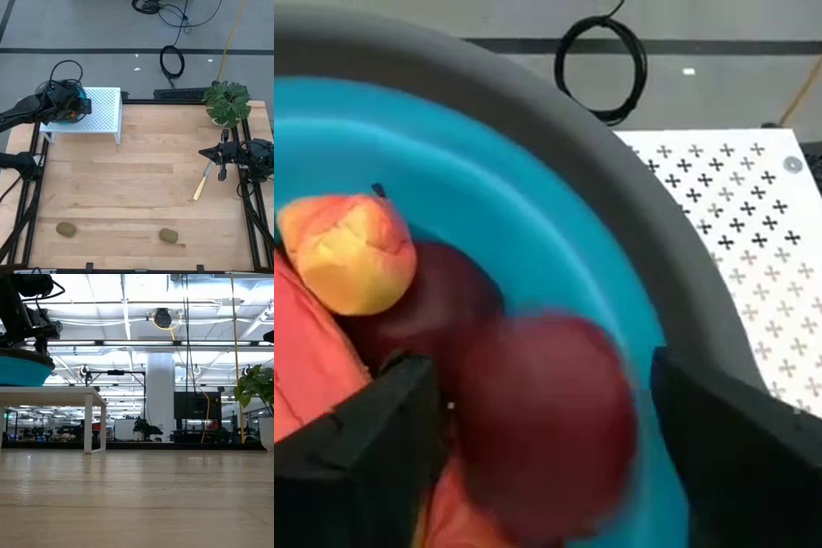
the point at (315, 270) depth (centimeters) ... 11.2
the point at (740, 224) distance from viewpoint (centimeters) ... 22.1
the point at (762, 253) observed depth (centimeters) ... 21.6
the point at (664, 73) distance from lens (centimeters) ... 171.6
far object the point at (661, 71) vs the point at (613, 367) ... point at (661, 71)
